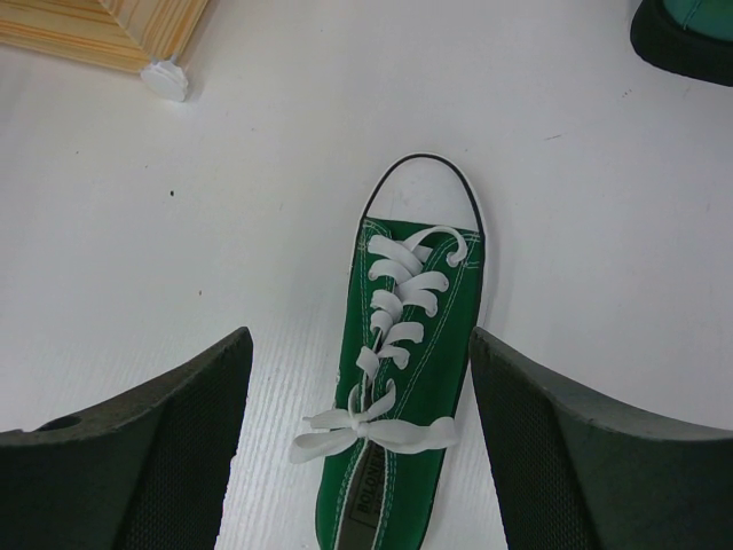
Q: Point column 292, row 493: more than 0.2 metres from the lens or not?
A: Yes
